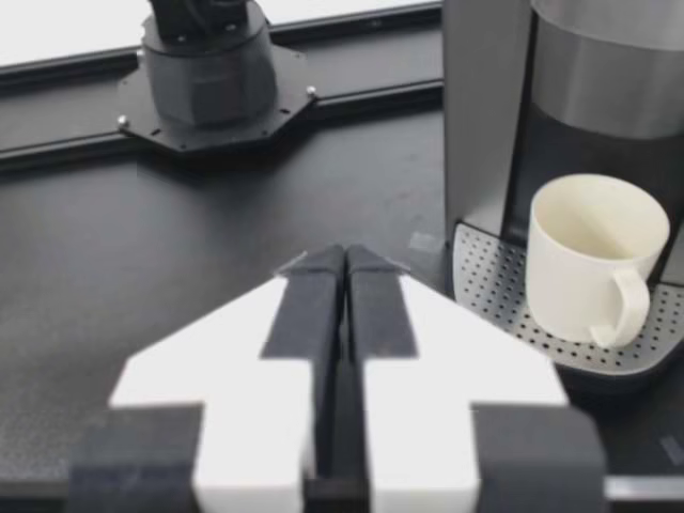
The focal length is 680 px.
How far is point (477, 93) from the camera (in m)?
0.443
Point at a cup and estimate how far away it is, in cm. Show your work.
Position in the image: (600, 230)
Edges: (577, 341), (608, 177)
Span in pixels = √((608 - 577)² + (341 - 177)²) = 167 px
True span ≈ 10.7 cm
Distance = focal length × true span / span in pixels = 680 × 10.7 / 167 = 43.6 cm
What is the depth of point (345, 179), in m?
0.632
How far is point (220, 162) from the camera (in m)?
0.658
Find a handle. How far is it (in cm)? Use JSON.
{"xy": [631, 283], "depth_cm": 38.2}
